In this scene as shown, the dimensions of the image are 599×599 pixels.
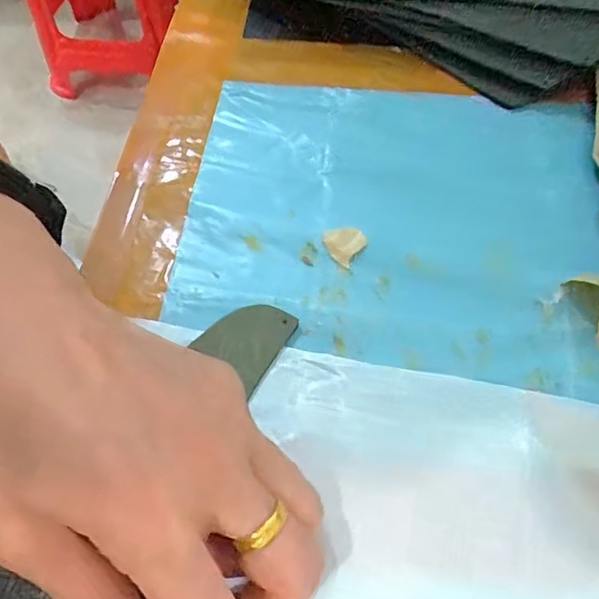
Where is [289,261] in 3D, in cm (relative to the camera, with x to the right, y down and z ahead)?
(-0.5, -1.8, 26.3)

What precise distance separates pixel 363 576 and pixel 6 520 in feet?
0.378

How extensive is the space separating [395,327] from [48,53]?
5.264ft

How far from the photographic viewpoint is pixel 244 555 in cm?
16.3

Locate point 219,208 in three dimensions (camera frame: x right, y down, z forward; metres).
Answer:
(-0.041, -0.046, 0.282)

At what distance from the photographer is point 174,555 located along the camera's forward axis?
14.2cm

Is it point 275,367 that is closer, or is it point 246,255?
point 275,367

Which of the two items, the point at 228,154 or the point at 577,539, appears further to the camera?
the point at 228,154

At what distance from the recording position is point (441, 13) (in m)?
0.318

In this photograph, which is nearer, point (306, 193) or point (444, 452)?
point (444, 452)

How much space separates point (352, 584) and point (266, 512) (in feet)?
0.166

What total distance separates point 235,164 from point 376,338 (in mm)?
126

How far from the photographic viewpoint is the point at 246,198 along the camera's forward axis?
0.947 ft

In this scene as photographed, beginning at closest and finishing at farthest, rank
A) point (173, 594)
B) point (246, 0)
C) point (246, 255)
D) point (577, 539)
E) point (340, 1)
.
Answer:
point (173, 594) < point (577, 539) < point (246, 255) < point (340, 1) < point (246, 0)

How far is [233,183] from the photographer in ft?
0.963

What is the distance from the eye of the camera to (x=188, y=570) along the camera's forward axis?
0.142 metres

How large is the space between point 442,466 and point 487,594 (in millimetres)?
44

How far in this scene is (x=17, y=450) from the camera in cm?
14.9

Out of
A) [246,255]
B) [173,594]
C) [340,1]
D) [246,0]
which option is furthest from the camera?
[246,0]

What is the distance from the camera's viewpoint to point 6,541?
15.4 centimetres

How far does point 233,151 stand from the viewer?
0.301 metres

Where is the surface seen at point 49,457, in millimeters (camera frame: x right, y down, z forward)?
(-66, 42, 147)
